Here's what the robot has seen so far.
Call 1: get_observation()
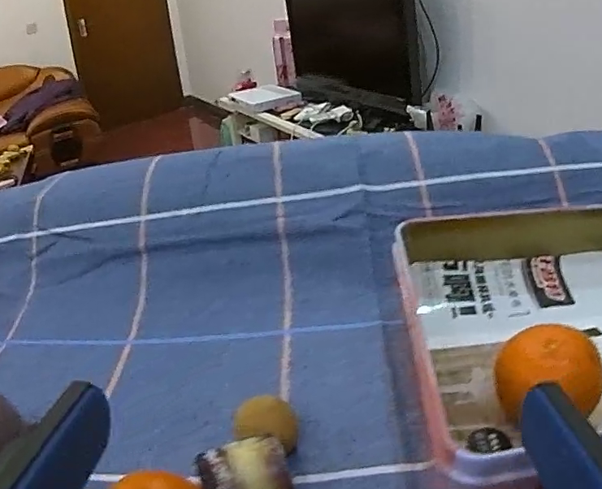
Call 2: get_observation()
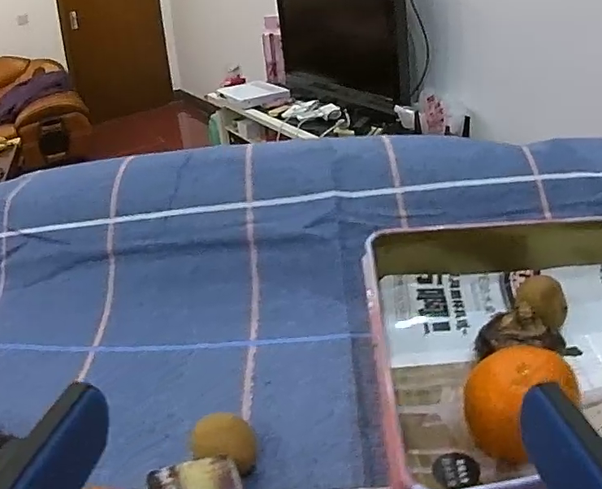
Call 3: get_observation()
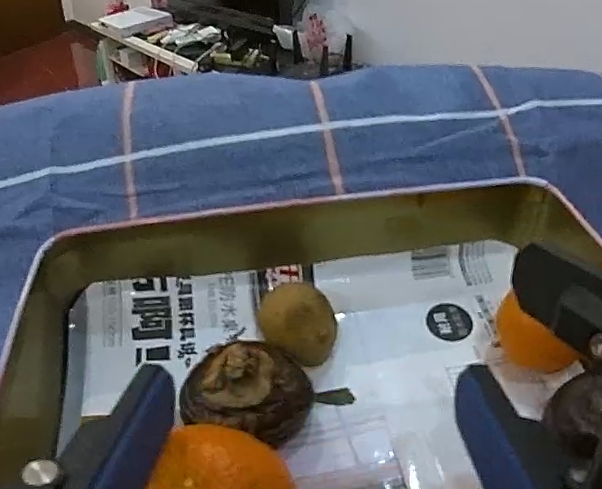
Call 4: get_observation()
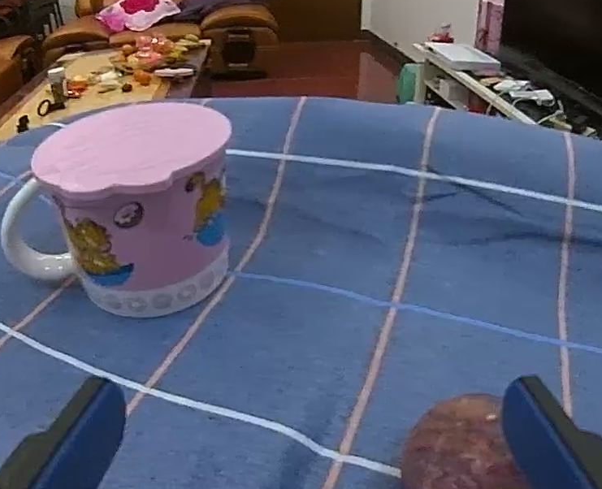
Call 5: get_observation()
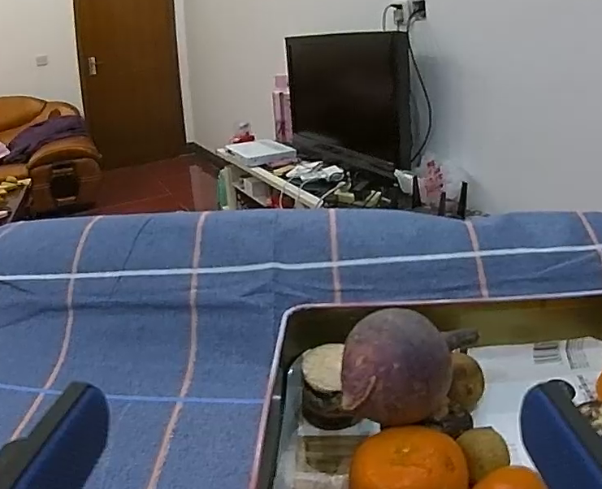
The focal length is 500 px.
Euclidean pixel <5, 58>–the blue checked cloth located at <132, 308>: 416 cm
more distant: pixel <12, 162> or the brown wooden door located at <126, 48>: The brown wooden door located at <126, 48>
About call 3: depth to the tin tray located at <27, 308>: 14 cm
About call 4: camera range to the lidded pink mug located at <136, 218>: 21 cm
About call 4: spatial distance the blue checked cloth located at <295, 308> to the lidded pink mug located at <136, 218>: 9 cm
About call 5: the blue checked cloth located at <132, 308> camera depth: 31 cm
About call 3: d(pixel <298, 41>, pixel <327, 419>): 126 cm
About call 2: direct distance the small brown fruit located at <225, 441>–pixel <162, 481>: 3 cm
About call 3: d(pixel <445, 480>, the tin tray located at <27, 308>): 14 cm
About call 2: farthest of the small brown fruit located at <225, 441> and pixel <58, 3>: Pixel <58, 3>
